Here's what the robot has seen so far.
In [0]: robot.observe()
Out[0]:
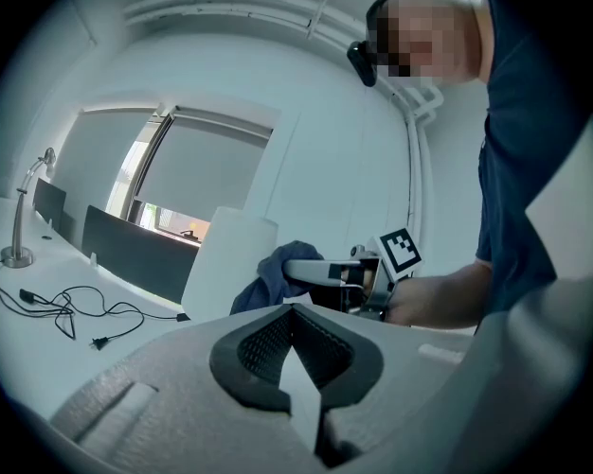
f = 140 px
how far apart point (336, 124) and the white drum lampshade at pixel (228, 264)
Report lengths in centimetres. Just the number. 101.2
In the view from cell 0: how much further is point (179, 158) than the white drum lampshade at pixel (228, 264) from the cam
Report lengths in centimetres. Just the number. 46.7
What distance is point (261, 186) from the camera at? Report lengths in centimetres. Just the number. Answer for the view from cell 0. 60.9
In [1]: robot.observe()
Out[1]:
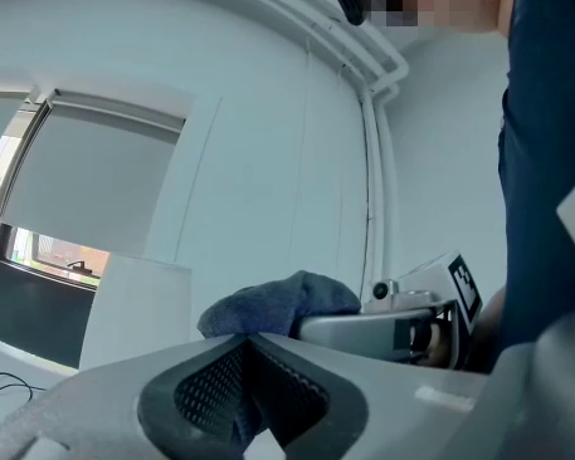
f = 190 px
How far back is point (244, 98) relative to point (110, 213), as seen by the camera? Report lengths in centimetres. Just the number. 22.4
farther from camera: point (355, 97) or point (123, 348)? point (355, 97)
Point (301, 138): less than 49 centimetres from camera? no
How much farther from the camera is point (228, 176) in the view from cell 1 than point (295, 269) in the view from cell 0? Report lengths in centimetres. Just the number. 50.7
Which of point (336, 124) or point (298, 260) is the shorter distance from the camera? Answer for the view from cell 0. point (298, 260)
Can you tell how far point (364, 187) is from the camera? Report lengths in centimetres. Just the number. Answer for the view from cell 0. 80.8
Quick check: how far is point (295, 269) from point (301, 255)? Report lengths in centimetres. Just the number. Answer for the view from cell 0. 2.5
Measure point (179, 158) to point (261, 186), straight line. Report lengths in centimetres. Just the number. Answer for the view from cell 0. 61.1
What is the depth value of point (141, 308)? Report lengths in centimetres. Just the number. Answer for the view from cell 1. 15.9
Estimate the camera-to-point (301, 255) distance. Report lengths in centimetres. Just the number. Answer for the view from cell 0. 19.8
